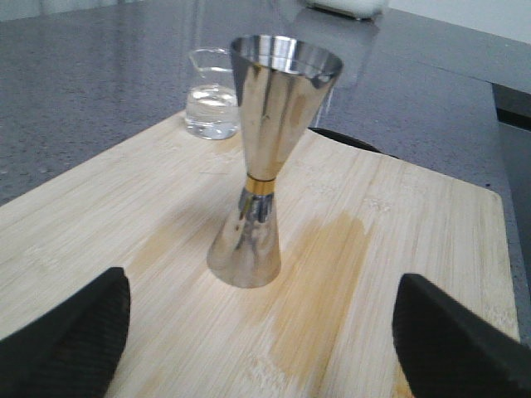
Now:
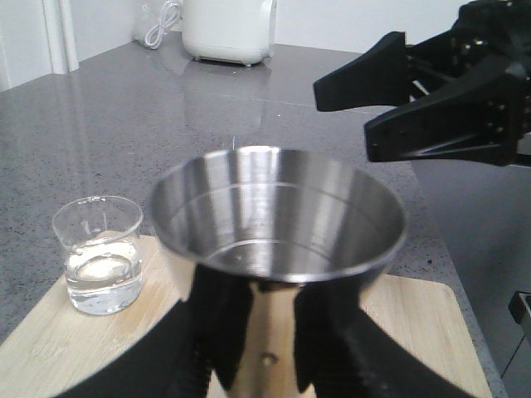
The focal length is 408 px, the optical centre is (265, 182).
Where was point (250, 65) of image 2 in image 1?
[360, 18]
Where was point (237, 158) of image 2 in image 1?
moved
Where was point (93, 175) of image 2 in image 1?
hidden
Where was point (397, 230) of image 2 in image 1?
on the gripper
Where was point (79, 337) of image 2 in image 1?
[188, 145]
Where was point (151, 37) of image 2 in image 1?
out of view
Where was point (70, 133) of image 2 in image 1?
[193, 38]
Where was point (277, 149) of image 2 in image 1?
moved
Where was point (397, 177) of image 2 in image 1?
[479, 126]
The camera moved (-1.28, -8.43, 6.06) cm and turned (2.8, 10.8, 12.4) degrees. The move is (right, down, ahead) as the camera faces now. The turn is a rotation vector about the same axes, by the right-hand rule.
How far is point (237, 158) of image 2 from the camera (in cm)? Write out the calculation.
In image 1: it moved, so can't triangulate
Estimated depth ≈ 11.4 cm
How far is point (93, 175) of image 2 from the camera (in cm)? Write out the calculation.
In image 1: hidden, so can't triangulate
Estimated depth ≈ 44.6 cm
